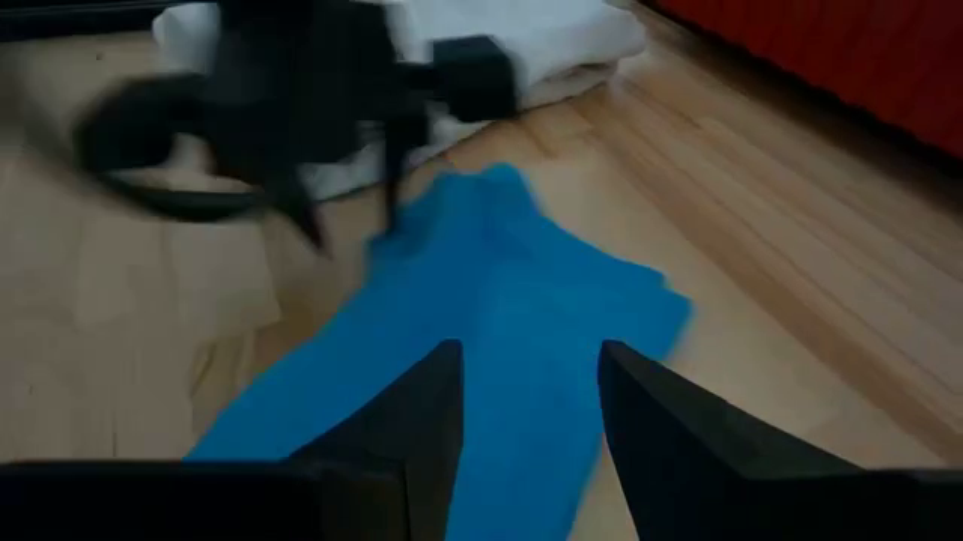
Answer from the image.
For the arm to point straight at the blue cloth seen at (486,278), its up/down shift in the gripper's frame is 44 mm down.
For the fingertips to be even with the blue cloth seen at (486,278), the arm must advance 160 mm.
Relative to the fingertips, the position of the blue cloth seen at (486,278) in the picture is higher.
